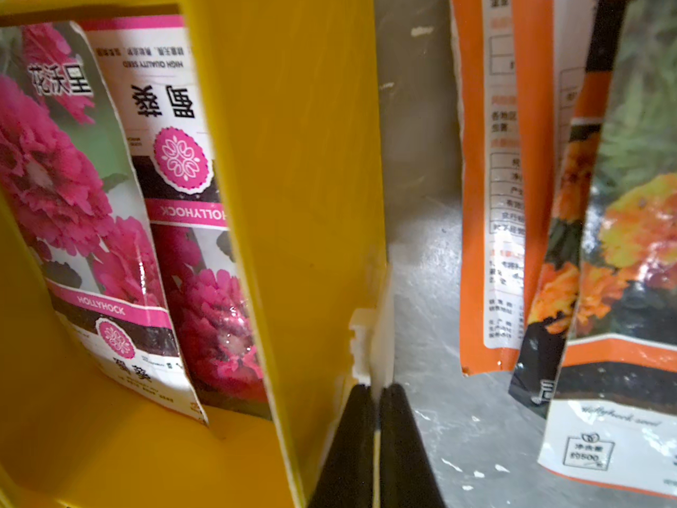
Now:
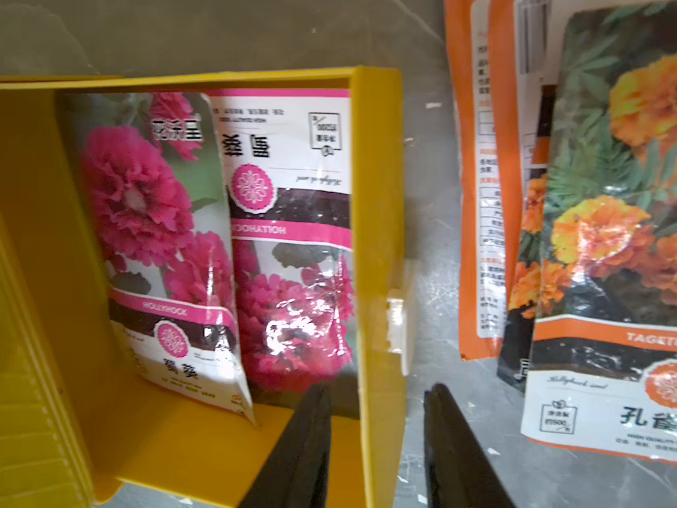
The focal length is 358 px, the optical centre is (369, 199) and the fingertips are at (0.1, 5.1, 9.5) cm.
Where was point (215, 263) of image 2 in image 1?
[143, 256]
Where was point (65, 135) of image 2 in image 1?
out of view
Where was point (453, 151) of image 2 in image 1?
[450, 100]
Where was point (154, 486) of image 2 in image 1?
out of view
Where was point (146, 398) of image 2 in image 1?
[102, 397]
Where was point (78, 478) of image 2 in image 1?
out of view
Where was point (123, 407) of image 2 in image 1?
[75, 407]
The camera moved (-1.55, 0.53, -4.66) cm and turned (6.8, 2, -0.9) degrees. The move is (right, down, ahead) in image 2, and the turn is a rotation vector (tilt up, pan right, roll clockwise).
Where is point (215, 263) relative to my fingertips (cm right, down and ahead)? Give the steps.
Match in image 1: (143, 256)
Lens distortion: small
With the camera's turn undone = (143, 256) rotated by (-6.8, -2, 0.9) degrees = (118, 299)
Disparity in x = 118 - 215 = -97 px
Pixels from centre = 118 - 369 = -251 px
Depth = (focal length * move right - pixels from centre * move ahead) / disparity = (358 * (-1.55) - (-251) * (-4.66)) / (-97) = (-554.9 - 1169.66) / (-97) = -1724.56 / (-97) = 17.8 cm
Right of the camera ≈ -7.7 cm
Down from the camera ≈ 3.0 cm
From the fingertips = (right, down, depth) - fingertips = (-7.7, 3.0, 17.8) - (0.1, 5.1, 9.5) = (-7.8, -2.1, 8.3) cm
Would the fingertips close on that exact spot? no
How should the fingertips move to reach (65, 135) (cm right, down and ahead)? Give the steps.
Match in image 1: out of view, so can't triangulate
Estimated depth ≈ 19.1 cm
Right of the camera ≈ -16.3 cm
Down from the camera ≈ -3.2 cm
From the fingertips = (right, down, depth) - fingertips = (-16.3, -3.2, 19.1) - (0.1, 5.1, 9.5) = (-16.4, -8.3, 9.6) cm
Would the fingertips close on that exact spot? no
